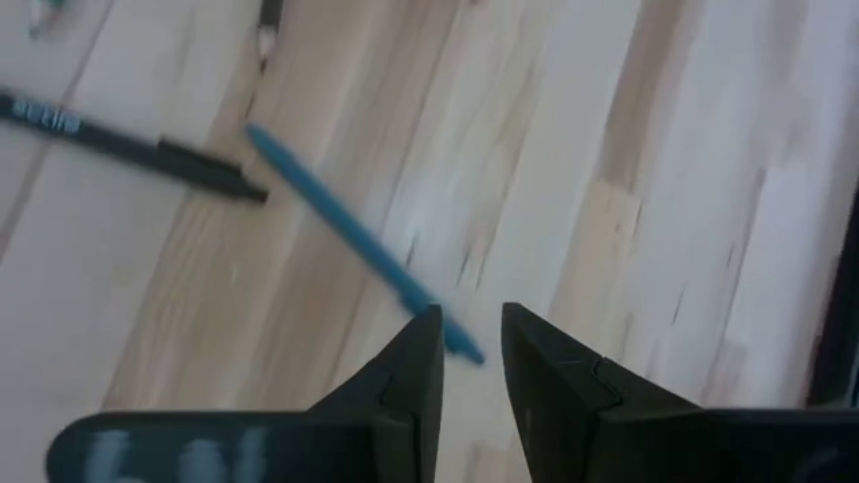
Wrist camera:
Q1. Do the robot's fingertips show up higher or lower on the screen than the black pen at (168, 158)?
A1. lower

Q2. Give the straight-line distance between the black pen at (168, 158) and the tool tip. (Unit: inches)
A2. 5

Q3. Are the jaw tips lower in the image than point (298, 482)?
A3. no

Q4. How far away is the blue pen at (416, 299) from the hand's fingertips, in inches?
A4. 3

